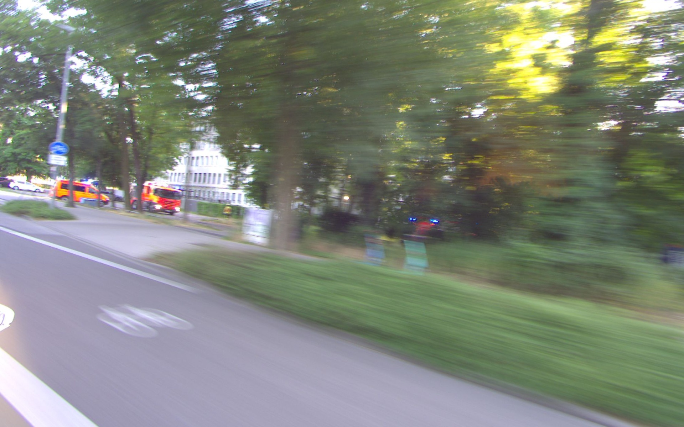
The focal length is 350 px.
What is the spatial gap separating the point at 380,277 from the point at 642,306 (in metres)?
6.10

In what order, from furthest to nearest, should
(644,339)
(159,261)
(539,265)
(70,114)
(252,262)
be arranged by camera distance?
(70,114) → (539,265) → (159,261) → (252,262) → (644,339)

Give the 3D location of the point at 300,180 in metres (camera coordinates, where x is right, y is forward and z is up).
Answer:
(-1.71, 13.98, 1.65)

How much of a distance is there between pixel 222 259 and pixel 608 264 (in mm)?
8988

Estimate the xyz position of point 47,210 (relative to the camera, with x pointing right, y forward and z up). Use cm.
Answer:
(-1384, 1641, 58)

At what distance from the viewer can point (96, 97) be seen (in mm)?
20730

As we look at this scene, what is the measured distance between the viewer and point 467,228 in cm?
1710

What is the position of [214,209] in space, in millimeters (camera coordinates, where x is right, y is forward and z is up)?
(-16985, 46332, 1765)

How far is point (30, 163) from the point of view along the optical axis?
5663 cm

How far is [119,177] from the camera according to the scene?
30.4 meters

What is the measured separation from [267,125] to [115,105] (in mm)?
18065

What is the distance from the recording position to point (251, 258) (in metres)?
6.77

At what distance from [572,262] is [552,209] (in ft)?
7.14

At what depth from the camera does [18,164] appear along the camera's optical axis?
2157 inches

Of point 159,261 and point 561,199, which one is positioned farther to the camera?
point 561,199

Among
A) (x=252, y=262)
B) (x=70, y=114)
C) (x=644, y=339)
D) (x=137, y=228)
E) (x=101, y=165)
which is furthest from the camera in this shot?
(x=101, y=165)

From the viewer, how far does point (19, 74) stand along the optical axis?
19288mm

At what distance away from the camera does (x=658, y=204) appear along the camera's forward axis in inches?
493

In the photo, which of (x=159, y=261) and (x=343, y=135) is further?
(x=159, y=261)

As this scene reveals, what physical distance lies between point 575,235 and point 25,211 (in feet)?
72.6

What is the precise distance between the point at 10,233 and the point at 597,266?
1647 centimetres

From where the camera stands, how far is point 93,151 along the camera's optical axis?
24.5 meters

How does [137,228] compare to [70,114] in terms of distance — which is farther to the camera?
[70,114]
